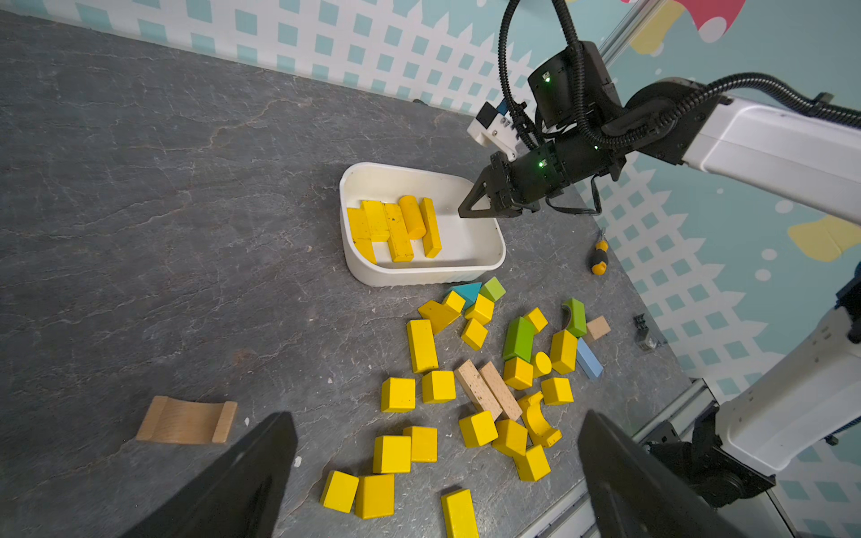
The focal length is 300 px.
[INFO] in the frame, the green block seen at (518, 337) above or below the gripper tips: above
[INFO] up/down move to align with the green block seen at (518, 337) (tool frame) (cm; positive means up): -21
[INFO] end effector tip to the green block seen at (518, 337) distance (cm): 37
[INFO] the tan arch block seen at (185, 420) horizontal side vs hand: left
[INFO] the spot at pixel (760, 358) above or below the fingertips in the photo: above
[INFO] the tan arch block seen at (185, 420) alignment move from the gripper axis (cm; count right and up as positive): [-21, -14]
